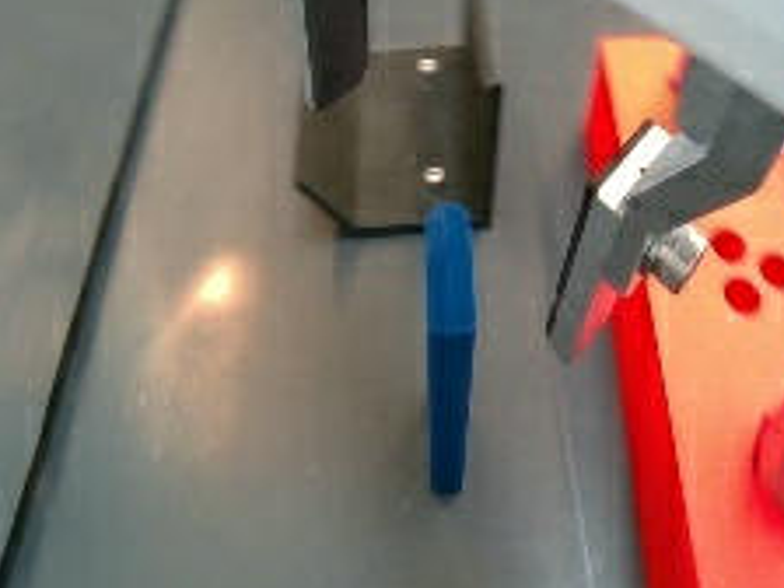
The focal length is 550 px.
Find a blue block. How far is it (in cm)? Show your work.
Pixel: (449, 232)
Endpoints: (427, 350), (472, 349)
Span in pixels = √((472 - 427)² + (350 - 349)²) = 45 px
Actual span ≈ 1.4 cm
Distance from the camera = focal length · actual span / span in pixels = 550 · 1.4 / 45 = 17.1 cm
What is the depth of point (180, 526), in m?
0.244
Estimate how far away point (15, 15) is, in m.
0.321
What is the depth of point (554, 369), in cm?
27.0
